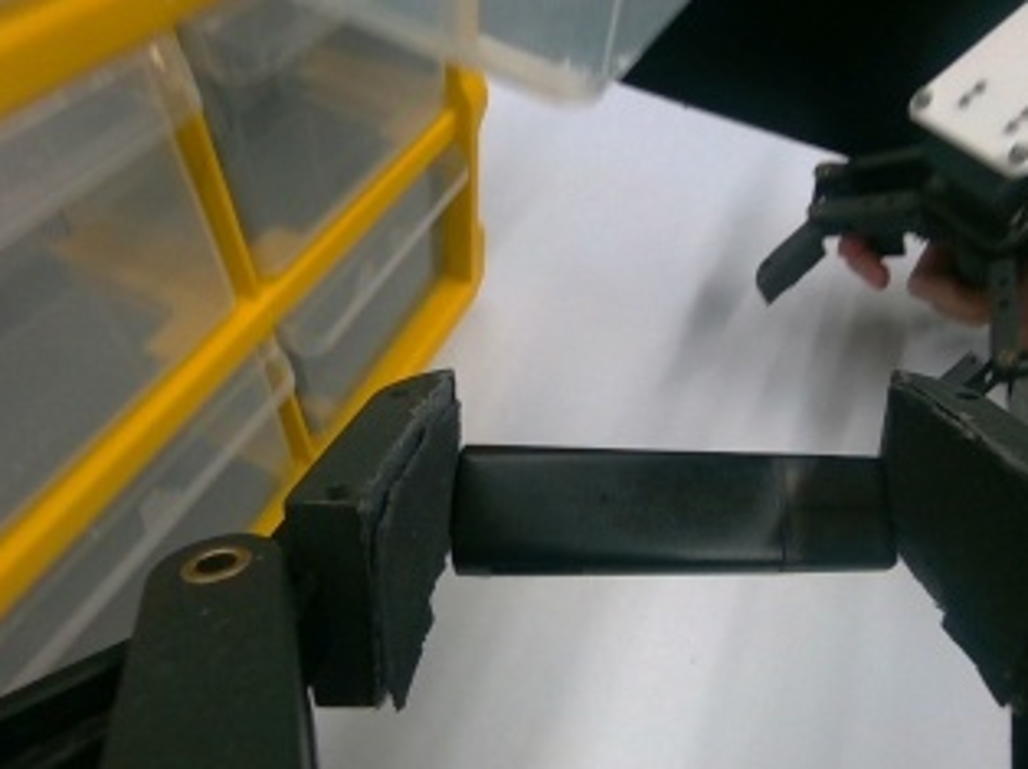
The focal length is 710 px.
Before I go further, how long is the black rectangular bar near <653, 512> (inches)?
2.0 in
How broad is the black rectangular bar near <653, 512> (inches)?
0.5 in
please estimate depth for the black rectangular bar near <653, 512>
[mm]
83 mm
